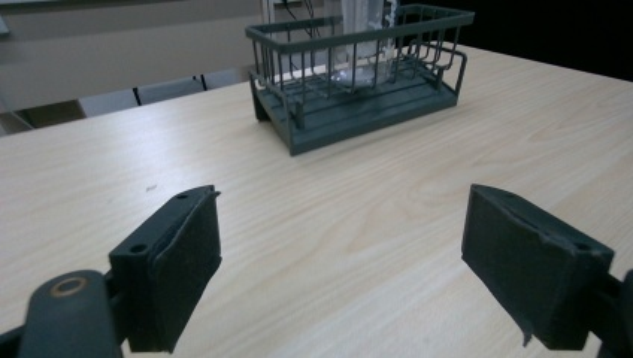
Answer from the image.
Can you tell how far the cup located at (365, 18) is from the camera?

approximately 293 mm

In three-dimensional space, how far apart are the spot at pixel (239, 36) and the cup located at (365, 18)?

approximately 1441 mm

Tell me the distance from the camera to the spot at pixel (399, 258).

approximately 218 mm

Guess how far the spot at pixel (329, 121) is from the lens.

approximately 340 mm

How far would I have to move to get from the spot at pixel (139, 118) to the spot at pixel (233, 343) in a straight line?

approximately 332 mm

Depth reading at the spot at pixel (359, 96)?

approximately 373 mm

